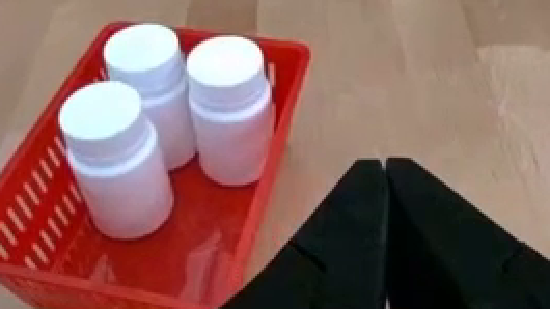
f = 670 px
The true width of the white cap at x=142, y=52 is 3.4 cm.
